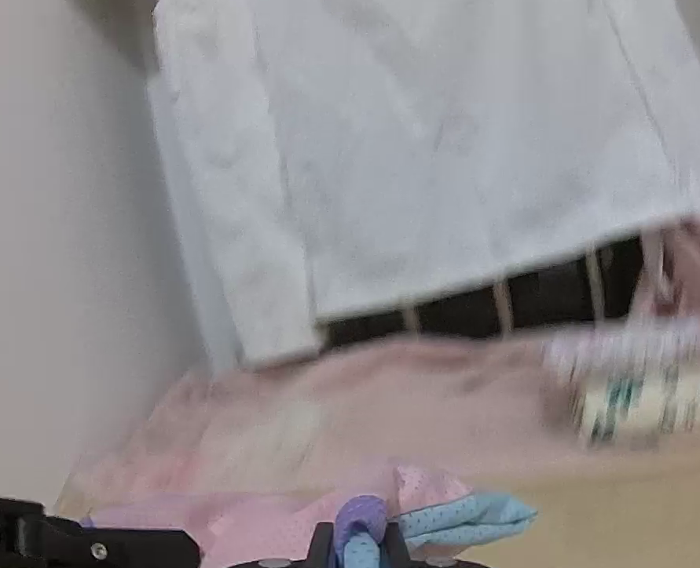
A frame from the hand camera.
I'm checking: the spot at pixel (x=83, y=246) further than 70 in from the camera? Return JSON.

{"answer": false}

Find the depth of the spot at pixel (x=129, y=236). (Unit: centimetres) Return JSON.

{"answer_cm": 89.2}

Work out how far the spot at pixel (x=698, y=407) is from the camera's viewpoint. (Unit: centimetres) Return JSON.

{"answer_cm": 42.2}

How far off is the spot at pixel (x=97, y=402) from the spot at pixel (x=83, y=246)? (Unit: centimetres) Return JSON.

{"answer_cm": 22.4}

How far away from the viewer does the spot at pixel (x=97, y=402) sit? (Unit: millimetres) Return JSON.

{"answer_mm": 751}

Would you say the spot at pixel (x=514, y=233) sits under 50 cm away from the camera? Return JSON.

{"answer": false}

